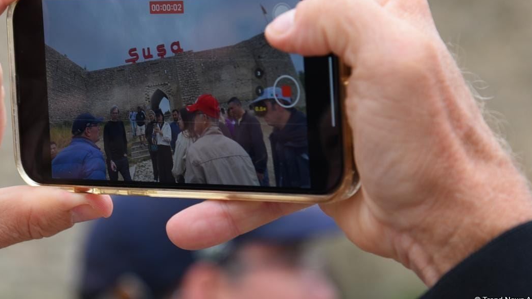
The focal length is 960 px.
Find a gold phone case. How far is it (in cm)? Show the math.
Pixel: (172, 190)
Edges: (7, 44), (353, 157)
Span in the image = sqrt((353 - 7)**2 + (157 - 44)**2) = 364 px
True span ~ 13.6 cm
Depth = focal length * true span / span in the image = 960 * 13.6 / 364 = 35.9 cm
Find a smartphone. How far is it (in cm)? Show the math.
Pixel: (175, 94)
Edges: (10, 68), (347, 125)
Span in the image = sqrt((347 - 10)**2 + (125 - 68)**2) = 342 px
True span ~ 13.1 cm
Depth = focal length * true span / span in the image = 960 * 13.1 / 342 = 36.8 cm
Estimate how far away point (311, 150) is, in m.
0.351
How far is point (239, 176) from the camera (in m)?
0.360
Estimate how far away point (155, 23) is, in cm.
36.4
